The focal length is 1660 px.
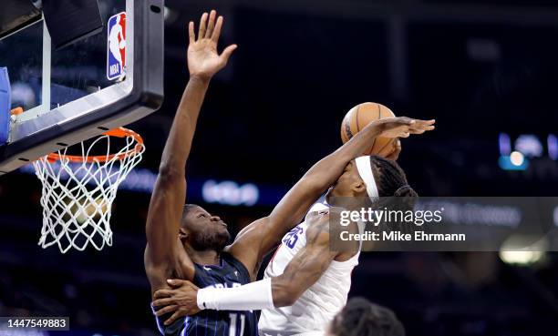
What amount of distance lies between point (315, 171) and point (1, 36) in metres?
1.63

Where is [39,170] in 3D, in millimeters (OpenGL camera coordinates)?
(-1185, -14, -8203)

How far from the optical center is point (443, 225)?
17.6 metres

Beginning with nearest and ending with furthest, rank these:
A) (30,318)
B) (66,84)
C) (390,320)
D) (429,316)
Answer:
(390,320), (66,84), (30,318), (429,316)

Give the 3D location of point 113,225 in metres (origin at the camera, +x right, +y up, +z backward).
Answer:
(-1.75, -0.61, -17.50)

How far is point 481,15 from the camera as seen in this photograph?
817 inches

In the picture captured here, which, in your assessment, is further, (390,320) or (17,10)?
(17,10)

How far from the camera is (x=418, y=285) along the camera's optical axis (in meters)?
18.4

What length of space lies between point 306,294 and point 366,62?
1305 centimetres

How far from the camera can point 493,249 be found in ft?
62.1

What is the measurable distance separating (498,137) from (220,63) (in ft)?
43.0

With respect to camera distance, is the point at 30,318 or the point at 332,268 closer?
the point at 332,268

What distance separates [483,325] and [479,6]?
4.67m

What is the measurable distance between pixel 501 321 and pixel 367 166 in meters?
10.7

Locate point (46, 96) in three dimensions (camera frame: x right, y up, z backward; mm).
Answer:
(-1007, 309, -7191)

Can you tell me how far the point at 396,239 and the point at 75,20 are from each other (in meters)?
8.92

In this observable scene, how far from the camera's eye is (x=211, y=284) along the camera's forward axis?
7461 mm

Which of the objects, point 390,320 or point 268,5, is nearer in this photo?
point 390,320

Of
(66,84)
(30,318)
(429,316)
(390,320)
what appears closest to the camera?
(390,320)

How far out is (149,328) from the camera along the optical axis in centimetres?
1670

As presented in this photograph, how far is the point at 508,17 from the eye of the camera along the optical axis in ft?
68.2

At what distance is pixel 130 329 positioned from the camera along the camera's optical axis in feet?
53.4

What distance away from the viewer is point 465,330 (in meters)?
17.7
